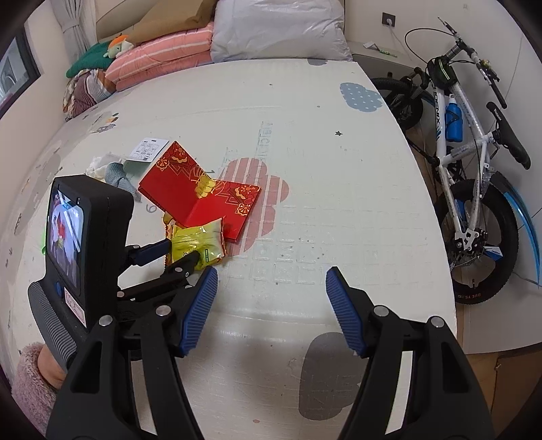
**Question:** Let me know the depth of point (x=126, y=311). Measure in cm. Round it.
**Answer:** 10 cm

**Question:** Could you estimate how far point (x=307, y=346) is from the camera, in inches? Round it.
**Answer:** 7 in

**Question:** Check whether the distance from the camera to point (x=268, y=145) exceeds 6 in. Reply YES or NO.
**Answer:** YES

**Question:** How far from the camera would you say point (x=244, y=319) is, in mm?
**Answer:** 195 mm

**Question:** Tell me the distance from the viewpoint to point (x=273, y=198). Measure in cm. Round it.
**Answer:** 27 cm

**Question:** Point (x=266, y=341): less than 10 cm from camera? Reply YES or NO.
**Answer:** NO

